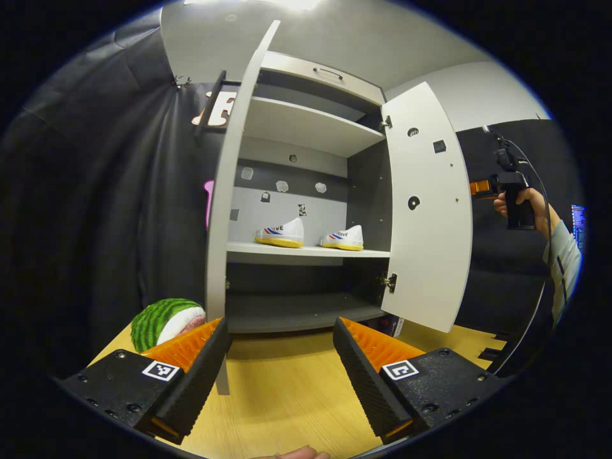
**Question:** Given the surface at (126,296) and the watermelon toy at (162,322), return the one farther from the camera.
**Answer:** The surface at (126,296).

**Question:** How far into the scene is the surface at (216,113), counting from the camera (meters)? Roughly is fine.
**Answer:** About 0.74 m.

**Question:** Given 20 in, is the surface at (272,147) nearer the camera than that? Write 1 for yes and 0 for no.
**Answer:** 0

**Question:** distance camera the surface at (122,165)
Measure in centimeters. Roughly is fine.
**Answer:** About 47 cm.

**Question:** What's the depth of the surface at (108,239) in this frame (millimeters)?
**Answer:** About 447 mm.

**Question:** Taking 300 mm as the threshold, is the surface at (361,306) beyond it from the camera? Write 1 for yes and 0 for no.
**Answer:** 1

